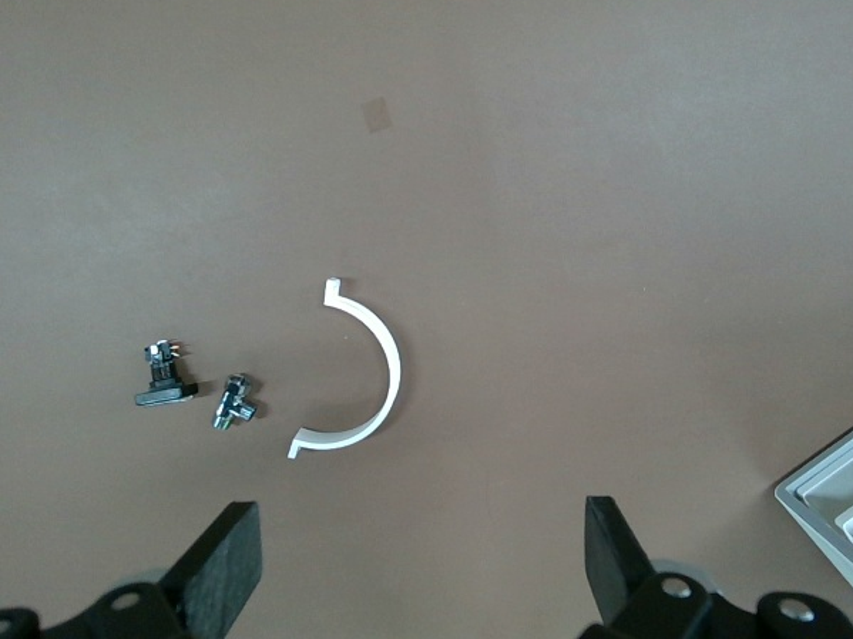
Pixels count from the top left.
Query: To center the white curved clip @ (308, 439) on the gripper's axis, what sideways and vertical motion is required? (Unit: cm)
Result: 14.9 left, then 11.5 down
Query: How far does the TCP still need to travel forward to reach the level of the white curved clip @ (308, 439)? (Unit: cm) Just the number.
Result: 40.1
